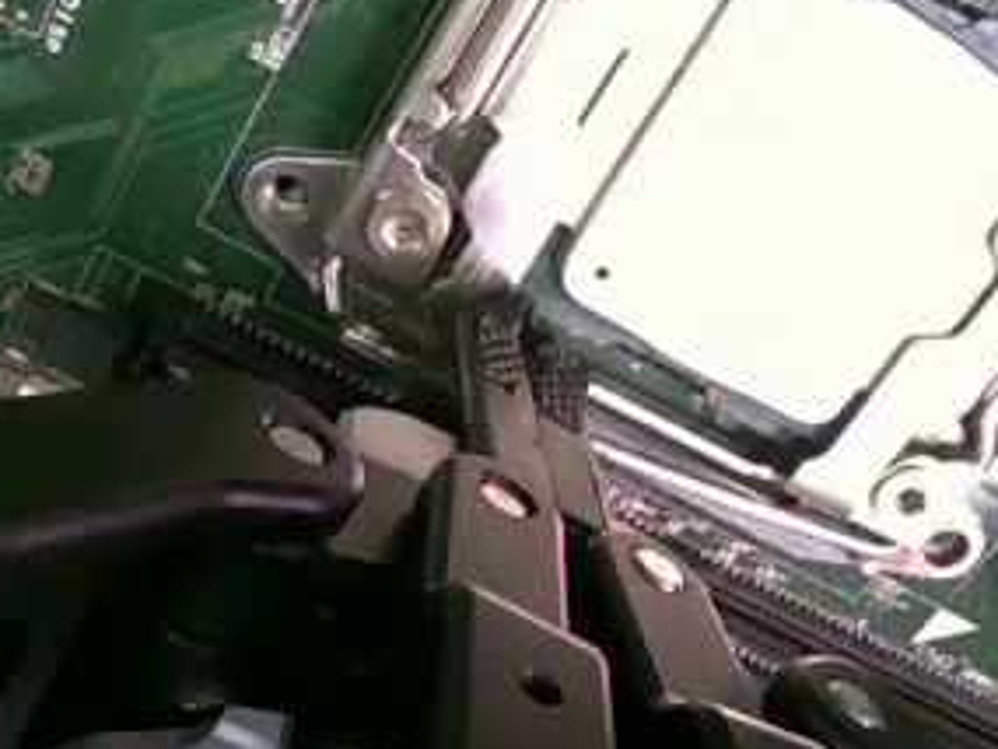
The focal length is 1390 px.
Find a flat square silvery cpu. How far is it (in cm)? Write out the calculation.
Position in the image: (835, 169)
Opposite edges: (705, 373), (932, 28)
Apparent size = sqrt((932 - 705)**2 + (373 - 28)**2) = 413 px
True size ~ 4.2 cm
Distance = focal length * true size / apparent size = 1390 * 4.2 / 413 = 14.1 cm
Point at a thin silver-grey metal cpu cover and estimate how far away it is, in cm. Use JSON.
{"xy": [467, 85], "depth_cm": 14.1}
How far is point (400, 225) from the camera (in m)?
0.149
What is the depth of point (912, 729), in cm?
11.9
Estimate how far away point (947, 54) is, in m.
0.139
